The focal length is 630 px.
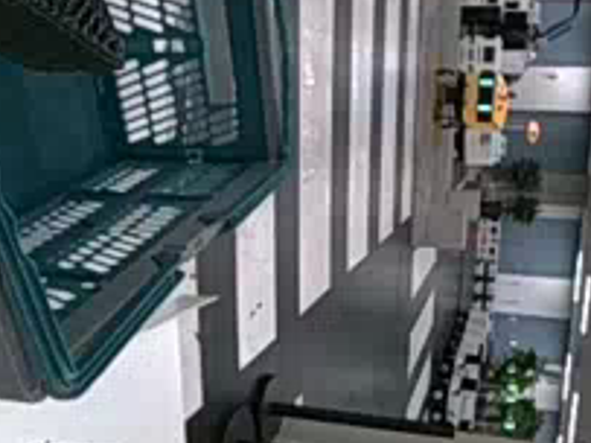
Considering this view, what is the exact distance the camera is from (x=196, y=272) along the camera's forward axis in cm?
225.2

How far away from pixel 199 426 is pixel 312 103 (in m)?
1.747

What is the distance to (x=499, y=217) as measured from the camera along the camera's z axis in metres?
12.573

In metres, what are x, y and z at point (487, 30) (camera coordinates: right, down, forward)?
(2.609, -2.577, 8.444)

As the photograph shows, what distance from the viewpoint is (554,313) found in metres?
12.283

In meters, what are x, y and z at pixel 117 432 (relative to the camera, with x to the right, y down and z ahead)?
(-0.159, 0.192, 0.580)

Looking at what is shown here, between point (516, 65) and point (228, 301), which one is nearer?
point (228, 301)

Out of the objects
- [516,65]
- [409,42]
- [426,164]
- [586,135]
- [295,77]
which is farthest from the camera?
[586,135]

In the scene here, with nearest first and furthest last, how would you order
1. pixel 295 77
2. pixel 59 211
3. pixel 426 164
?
1. pixel 59 211
2. pixel 295 77
3. pixel 426 164

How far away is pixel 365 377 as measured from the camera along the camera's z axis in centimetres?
489.2

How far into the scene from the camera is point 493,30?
842.0 centimetres

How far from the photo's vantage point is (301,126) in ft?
10.353

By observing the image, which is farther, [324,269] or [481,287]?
[481,287]

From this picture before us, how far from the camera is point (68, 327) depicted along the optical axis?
30.1 cm

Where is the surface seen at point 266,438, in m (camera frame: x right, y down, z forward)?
(-0.129, 1.011, 2.908)

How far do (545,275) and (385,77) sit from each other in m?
9.000

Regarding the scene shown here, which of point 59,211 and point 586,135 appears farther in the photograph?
point 586,135

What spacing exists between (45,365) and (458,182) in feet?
31.675

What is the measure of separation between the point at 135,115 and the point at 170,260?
0.222 m

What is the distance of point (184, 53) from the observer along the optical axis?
506 mm

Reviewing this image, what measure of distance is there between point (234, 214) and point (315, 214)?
10.046 feet

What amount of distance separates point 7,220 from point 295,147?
2.838m

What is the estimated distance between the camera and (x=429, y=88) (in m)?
6.698
